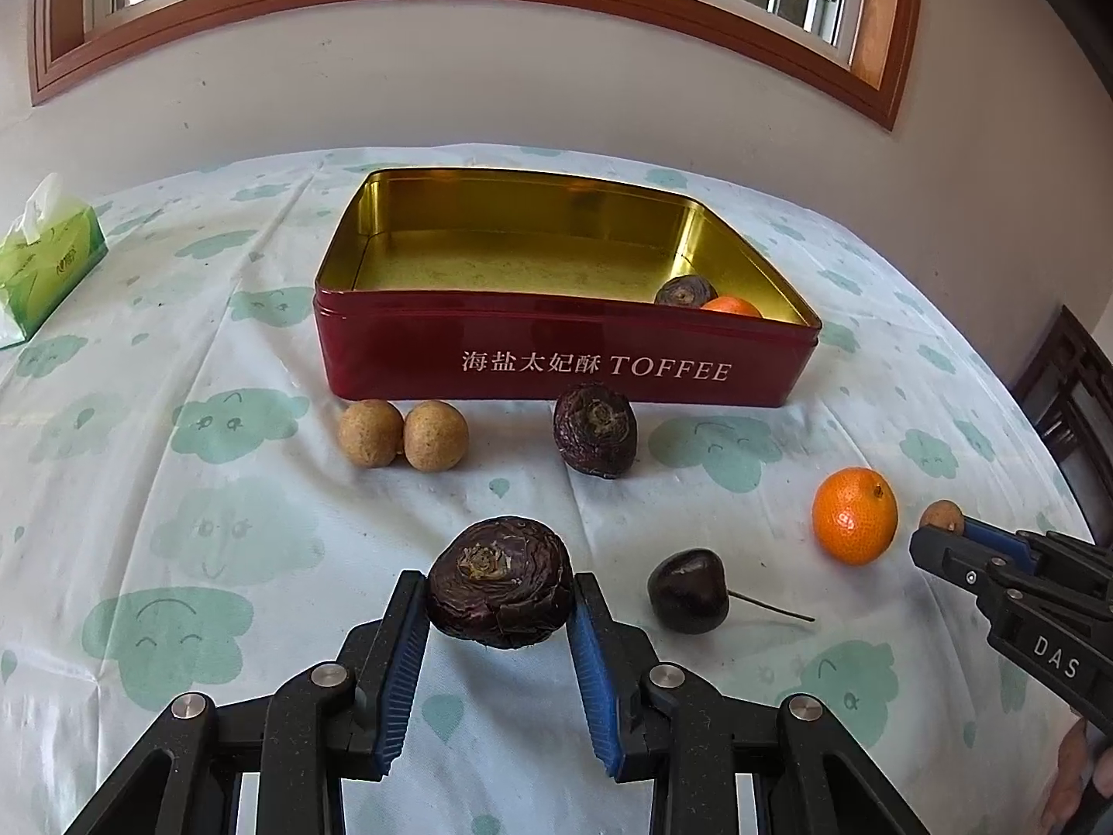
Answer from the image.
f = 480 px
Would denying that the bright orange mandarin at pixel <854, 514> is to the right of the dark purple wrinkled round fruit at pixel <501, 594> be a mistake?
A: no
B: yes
B
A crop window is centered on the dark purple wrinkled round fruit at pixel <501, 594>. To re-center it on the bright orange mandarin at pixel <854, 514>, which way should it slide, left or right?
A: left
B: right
B
